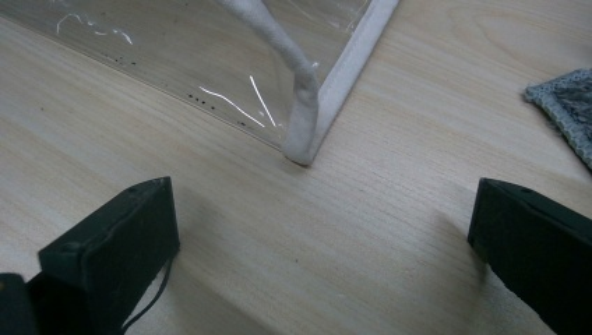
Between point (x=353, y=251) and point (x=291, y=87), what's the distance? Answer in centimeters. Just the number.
7.0

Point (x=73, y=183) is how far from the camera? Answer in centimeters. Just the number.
10.5

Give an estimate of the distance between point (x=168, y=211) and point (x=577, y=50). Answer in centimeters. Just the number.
18.0

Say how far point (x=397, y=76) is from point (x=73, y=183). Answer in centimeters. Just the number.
13.1

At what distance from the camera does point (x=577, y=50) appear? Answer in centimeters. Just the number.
13.5

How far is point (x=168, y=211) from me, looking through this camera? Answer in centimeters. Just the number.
7.8

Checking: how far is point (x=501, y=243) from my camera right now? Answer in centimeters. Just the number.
7.2

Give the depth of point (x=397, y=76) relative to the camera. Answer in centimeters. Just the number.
12.8

